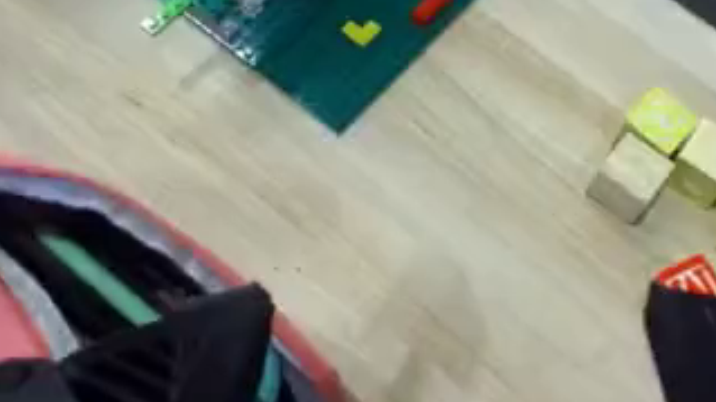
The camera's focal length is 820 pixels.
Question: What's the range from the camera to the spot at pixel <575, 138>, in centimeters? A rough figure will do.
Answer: The spot at pixel <575, 138> sits about 45 centimeters away.

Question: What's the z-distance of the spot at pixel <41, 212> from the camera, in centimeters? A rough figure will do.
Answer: Depth: 33 centimeters.

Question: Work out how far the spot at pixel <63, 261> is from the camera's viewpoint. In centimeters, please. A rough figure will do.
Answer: About 35 centimeters.

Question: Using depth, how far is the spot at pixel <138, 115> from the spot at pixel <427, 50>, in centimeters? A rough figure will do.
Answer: It comes to 16 centimeters.

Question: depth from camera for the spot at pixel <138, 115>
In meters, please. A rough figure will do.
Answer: 0.45 meters, roughly.

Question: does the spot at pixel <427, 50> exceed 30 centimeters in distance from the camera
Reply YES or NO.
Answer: YES

